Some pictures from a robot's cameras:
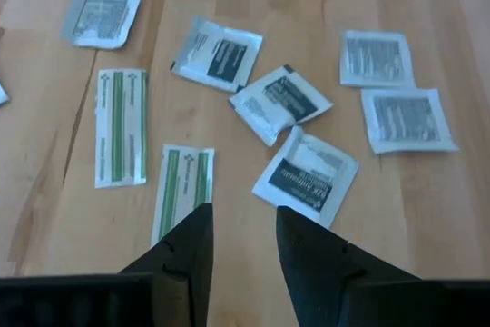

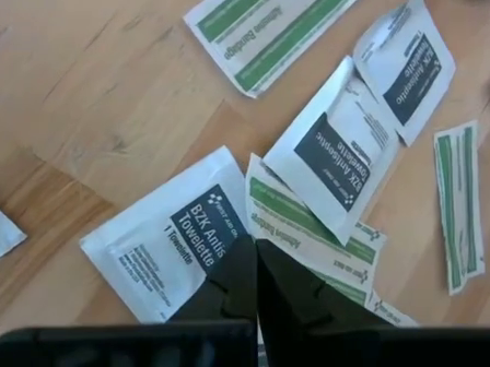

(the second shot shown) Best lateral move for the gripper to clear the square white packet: left.
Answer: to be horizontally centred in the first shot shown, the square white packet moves left.
